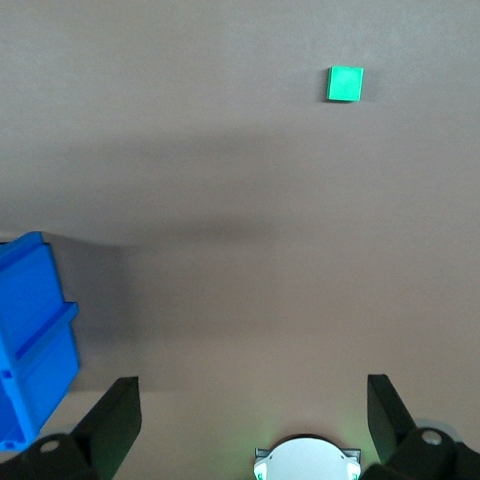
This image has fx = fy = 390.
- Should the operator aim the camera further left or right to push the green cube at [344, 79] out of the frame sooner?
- Left.
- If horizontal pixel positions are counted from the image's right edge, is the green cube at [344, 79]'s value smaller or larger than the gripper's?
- Smaller.
